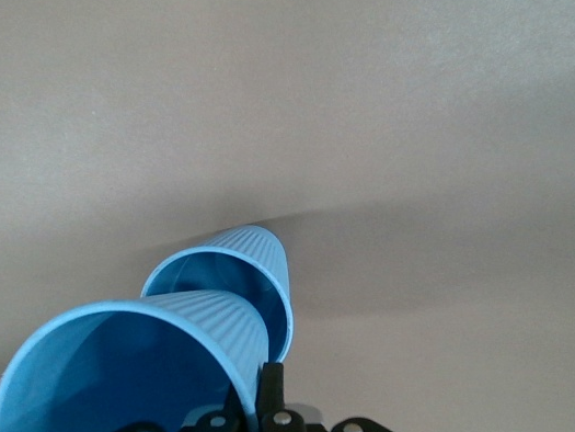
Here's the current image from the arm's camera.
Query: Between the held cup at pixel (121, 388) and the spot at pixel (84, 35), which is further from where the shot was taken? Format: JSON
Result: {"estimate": "spot at pixel (84, 35)"}
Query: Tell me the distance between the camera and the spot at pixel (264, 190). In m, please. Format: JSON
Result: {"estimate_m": 0.308}
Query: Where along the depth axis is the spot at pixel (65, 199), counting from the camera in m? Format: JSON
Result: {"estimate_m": 0.322}
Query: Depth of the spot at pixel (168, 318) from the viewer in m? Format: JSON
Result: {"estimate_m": 0.124}
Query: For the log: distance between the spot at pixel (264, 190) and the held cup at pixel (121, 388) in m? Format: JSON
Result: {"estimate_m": 0.168}
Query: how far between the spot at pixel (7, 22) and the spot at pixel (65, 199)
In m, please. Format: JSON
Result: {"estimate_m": 0.127}
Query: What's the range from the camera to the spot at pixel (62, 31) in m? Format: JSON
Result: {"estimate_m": 0.297}
